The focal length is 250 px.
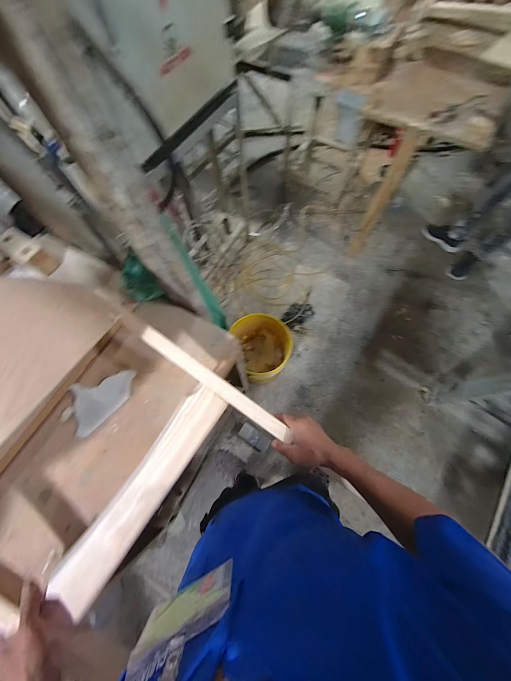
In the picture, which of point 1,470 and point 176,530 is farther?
point 176,530

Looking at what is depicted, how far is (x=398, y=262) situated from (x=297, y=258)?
709 mm

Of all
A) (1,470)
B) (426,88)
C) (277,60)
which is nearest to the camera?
(1,470)

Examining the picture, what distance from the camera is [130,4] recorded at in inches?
24.88

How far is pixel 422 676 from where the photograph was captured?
0.16 m

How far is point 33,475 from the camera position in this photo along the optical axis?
0.60m

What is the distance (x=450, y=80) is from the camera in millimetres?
1201

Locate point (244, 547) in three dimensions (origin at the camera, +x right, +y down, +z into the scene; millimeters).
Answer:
(-15, 270, 325)

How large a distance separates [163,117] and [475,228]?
6.158 ft

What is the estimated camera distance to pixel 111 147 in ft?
1.05

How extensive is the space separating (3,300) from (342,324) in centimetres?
162.1

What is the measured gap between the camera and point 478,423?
136.5 centimetres

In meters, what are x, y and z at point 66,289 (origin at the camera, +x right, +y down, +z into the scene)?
(-0.291, -0.078, 0.383)

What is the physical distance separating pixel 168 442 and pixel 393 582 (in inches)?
15.96

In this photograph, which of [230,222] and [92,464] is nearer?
[92,464]

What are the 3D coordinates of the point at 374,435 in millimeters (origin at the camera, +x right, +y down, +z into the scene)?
(702, 561, 1474)

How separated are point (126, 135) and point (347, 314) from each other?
1.58 m

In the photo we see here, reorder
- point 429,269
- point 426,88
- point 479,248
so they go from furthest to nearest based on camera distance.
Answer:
point 429,269
point 479,248
point 426,88

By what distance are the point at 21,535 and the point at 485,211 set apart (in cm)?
245.0

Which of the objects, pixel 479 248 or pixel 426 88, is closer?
pixel 426 88

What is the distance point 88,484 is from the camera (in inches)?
22.59

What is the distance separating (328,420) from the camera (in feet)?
4.79

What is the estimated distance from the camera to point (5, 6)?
207 millimetres
